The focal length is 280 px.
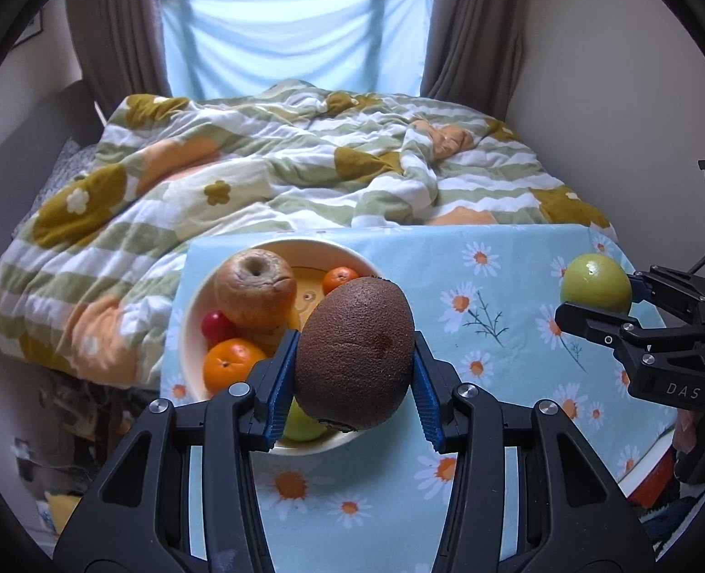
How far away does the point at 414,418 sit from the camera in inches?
8.62

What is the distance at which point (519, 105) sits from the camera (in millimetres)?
941

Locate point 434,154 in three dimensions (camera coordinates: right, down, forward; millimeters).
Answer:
(235, -377, 722)

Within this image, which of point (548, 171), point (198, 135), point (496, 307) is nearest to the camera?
point (496, 307)

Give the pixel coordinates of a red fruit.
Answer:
(215, 327)

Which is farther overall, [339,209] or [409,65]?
[409,65]

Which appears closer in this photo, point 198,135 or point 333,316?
point 333,316

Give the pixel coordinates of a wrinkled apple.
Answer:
(255,286)

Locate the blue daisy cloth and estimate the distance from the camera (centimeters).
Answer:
[493,277], 30.2 centimeters

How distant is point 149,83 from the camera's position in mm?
760

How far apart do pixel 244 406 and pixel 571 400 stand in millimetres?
321

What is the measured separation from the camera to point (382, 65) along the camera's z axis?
1.072 metres

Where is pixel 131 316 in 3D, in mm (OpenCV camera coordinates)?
(-431, 68, 425)

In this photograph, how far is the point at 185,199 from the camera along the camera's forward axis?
540mm

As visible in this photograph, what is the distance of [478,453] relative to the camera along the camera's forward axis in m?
0.054

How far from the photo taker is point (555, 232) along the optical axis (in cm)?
35.5

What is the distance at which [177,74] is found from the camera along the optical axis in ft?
2.849

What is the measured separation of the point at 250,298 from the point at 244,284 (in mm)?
12

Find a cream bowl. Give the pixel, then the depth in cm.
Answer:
[192,332], 22.0 cm

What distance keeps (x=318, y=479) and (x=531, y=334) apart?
0.257 meters

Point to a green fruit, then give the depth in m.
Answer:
(301,426), 0.170 m

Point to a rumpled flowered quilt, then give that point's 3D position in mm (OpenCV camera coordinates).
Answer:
[265, 168], at (-207, -275, 603)

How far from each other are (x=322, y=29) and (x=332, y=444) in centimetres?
145.8
